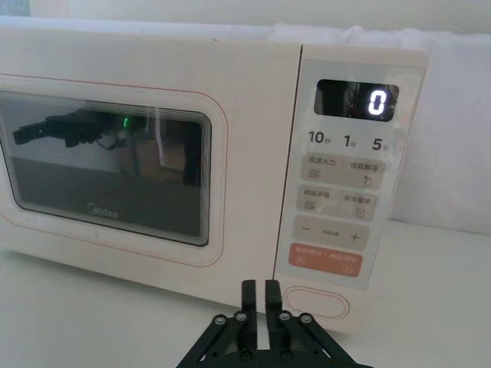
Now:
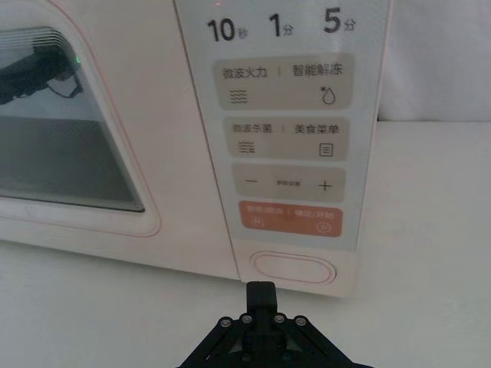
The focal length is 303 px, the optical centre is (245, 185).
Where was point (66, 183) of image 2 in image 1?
[149, 215]
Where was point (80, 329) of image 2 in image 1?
[125, 343]
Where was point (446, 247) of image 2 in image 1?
[419, 309]
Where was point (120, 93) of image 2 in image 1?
[234, 158]
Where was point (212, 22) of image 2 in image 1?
[312, 132]
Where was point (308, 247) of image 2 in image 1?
[333, 284]
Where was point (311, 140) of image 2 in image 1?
[352, 206]
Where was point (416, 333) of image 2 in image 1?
out of view
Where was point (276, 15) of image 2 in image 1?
[348, 136]
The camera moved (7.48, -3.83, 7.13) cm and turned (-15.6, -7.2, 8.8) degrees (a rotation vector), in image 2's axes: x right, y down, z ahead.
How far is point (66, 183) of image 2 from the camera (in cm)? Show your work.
Same point in image 1: (149, 215)
Lens distortion: small
Corrected for the turn = (149, 215) rotated by (15.6, 7.2, -8.8) degrees = (188, 144)
Shift in x = 188 - 66 = 122 px
Pixels from centre = 188 - 245 = -57 px
Depth = (focal length × move right - pixels from centre × move ahead) / shift = (303 × 7.48 - (-57) × 7.13) / 122 = (2266.44 - (-406.41)) / 122 = 2672.85 / 122 = 21.9 cm
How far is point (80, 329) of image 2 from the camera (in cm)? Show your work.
Same point in image 1: (125, 343)
Lens distortion: small
Corrected for the turn = (125, 343) rotated by (15.6, 7.2, -8.8) degrees = (193, 257)
Shift in x = 193 - 80 = 113 px
Pixels from centre = 193 - 245 = -52 px
Depth = (focal length × move right - pixels from centre × move ahead) / shift = (303 × 7.48 - (-52) × 7.13) / 113 = (2266.44 - (-370.76)) / 113 = 2637.2 / 113 = 23.3 cm
